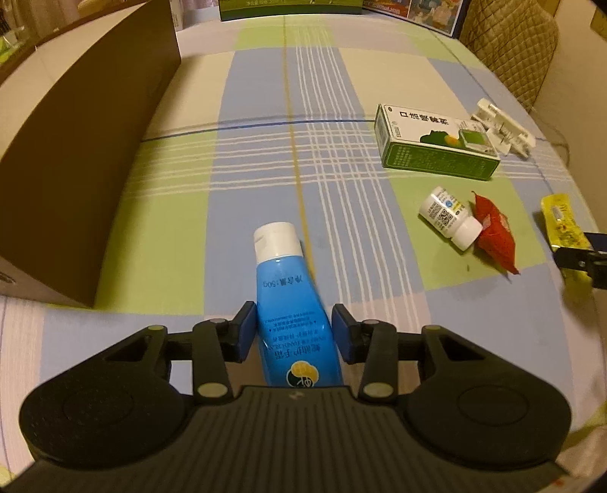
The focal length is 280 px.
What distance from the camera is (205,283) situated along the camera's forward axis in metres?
0.169

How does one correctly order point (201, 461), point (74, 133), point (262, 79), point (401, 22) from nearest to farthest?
1. point (201, 461)
2. point (74, 133)
3. point (262, 79)
4. point (401, 22)

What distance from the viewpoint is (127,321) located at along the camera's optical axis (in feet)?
0.506

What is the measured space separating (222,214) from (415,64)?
13.17 inches

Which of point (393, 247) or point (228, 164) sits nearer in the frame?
point (393, 247)

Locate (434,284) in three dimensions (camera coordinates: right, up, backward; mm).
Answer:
(93, -29, -171)

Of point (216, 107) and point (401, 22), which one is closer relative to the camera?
point (216, 107)

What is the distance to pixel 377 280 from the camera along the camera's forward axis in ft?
0.565

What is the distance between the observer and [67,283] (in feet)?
0.425

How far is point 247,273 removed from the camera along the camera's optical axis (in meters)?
0.173

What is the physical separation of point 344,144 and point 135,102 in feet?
0.638

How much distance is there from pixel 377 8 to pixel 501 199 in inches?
18.48

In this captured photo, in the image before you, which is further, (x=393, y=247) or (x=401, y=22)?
(x=401, y=22)

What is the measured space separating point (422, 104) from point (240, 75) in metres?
0.206

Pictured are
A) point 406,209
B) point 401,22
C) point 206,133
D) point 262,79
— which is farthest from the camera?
point 401,22

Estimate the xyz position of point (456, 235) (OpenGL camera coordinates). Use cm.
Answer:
(10.9, 0.4, -17.0)

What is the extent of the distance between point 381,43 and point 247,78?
0.733 ft

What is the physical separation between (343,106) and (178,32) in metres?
0.351

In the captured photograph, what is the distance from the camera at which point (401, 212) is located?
0.647 feet

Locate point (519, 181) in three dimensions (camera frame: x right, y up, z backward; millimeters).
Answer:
(231, 62, -220)

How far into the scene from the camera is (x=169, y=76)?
27.2cm

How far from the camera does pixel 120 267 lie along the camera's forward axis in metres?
0.172

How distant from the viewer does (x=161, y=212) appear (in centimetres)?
19.4
